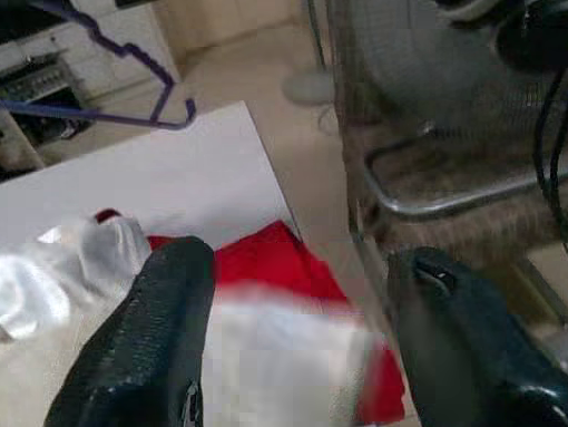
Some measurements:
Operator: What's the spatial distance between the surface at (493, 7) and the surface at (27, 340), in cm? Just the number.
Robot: 34.9
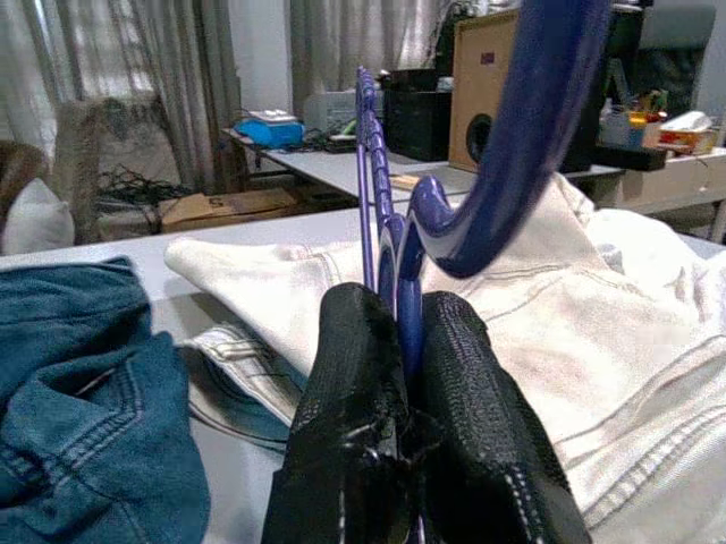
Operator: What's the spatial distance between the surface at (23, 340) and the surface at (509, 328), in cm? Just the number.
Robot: 28.3
